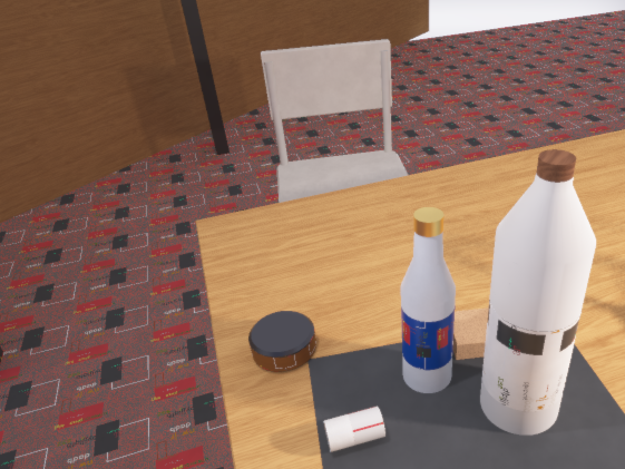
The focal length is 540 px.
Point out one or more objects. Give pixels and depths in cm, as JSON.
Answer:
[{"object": "can", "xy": [282, 341], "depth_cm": 68.0}, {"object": "battery", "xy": [354, 429], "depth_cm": 56.2}, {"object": "bottle", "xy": [536, 299], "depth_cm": 45.7}]

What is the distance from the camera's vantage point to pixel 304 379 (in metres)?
0.669

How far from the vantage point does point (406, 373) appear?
631 millimetres

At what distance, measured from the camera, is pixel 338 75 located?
1796 mm

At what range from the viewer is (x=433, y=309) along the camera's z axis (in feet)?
1.809

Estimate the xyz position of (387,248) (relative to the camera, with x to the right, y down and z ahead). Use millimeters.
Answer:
(125, 24, 884)

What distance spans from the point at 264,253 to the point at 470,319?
378 millimetres

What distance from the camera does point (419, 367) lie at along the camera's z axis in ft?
1.979

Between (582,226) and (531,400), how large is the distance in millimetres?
200

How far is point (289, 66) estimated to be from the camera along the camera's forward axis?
1.771 meters

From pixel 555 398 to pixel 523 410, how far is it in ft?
0.119

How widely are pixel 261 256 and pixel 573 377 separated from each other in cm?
51.3

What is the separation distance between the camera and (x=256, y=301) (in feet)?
2.658

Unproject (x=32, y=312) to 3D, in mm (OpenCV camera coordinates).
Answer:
(-1047, 296, 2158)

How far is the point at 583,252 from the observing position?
17.08 inches
